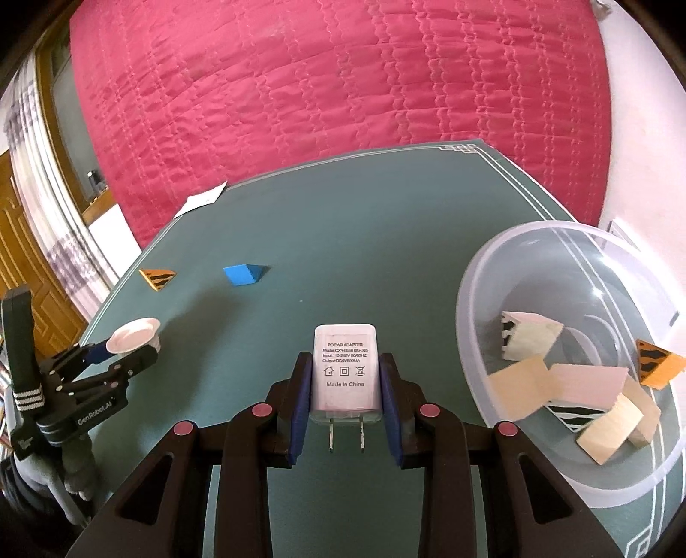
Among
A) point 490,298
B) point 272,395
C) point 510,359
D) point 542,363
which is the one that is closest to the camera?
point 272,395

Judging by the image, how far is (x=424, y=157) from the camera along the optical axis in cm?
43.1

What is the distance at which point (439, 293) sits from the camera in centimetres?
20.0

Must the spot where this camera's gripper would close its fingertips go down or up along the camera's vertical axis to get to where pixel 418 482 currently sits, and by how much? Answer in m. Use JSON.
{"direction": "down", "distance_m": 0.064}

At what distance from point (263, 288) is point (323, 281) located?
0.213 feet

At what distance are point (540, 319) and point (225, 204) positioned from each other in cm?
56.4

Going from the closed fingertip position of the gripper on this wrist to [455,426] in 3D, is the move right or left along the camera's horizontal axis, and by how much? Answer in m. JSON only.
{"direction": "right", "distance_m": 0.033}

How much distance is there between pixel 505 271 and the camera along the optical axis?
0.174 m

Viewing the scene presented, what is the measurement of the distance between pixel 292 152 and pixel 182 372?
56.3cm

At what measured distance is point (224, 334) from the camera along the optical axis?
0.224 metres

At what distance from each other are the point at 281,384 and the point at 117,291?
51.1cm

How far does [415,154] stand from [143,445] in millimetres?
590

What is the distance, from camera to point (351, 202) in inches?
13.81

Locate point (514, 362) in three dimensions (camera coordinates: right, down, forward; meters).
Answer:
(0.108, 0.045, 0.139)

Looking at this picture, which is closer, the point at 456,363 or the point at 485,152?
the point at 456,363

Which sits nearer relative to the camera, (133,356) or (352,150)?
(133,356)

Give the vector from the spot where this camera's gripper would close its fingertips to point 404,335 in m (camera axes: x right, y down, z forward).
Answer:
(0.042, -0.006, 0.052)

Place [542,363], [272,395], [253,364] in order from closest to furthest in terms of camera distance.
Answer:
[272,395], [542,363], [253,364]

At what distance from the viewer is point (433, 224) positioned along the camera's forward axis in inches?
10.67

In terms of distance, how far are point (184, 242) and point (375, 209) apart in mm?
352

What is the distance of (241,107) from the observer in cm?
50.3

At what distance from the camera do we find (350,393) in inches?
3.97

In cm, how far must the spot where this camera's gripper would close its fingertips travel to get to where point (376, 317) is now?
7.5

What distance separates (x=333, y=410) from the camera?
0.320 ft

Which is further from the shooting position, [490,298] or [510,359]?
[490,298]

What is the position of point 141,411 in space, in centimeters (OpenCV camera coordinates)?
(-19.1, 11.4, 17.5)

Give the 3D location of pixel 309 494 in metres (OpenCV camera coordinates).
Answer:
(-0.020, 0.114, 0.116)
